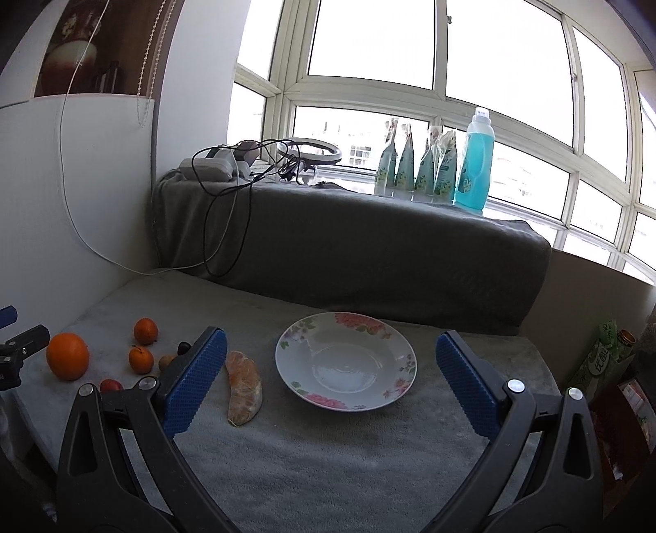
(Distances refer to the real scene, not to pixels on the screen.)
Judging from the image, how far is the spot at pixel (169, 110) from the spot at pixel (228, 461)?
Close to 63.8 centimetres.
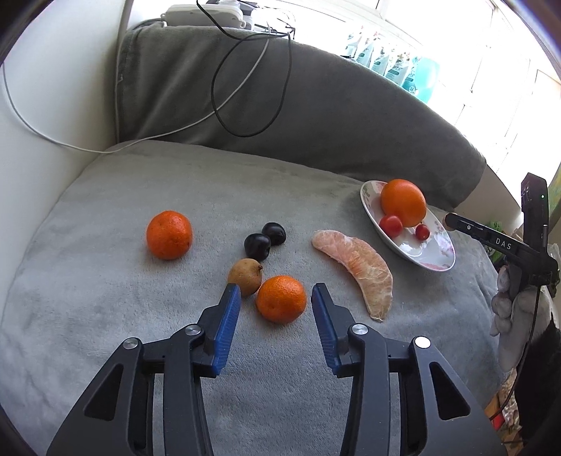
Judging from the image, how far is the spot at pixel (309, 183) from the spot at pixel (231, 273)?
Close to 19.5 centimetres.
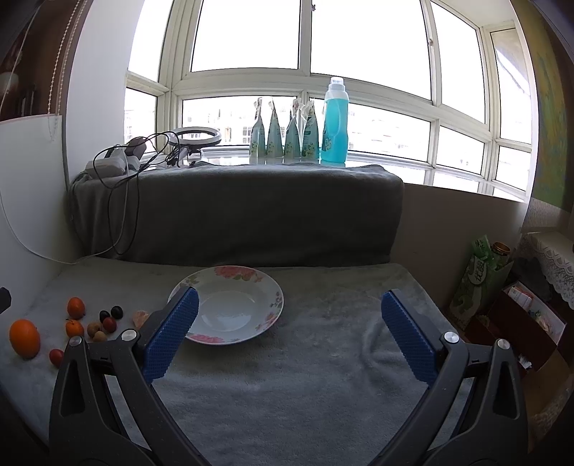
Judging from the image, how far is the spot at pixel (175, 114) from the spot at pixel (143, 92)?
Close to 25.7 centimetres.
